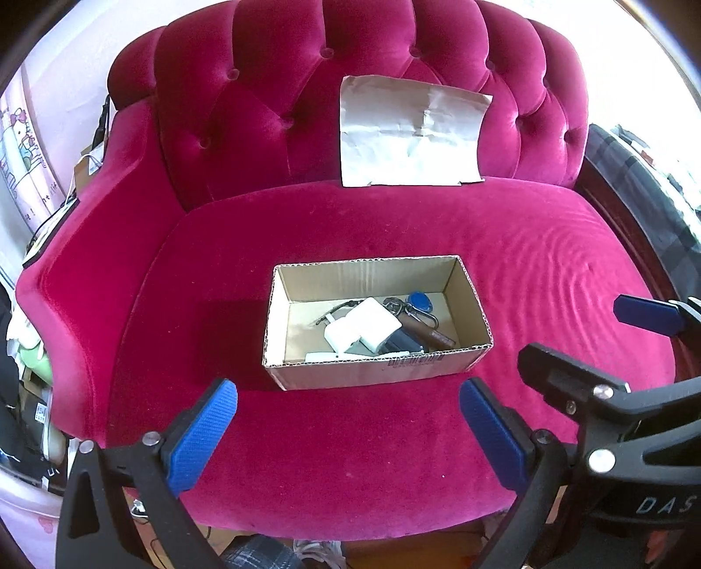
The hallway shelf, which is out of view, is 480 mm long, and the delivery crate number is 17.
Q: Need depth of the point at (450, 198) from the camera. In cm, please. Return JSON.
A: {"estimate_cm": 46.1}
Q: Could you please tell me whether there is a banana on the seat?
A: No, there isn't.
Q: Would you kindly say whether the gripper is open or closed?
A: It is open.
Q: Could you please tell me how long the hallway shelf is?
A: The hallway shelf is 480 mm long.
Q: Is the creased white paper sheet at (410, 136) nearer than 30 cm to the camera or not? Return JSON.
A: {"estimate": false}
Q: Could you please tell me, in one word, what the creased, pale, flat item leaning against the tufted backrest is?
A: Paper
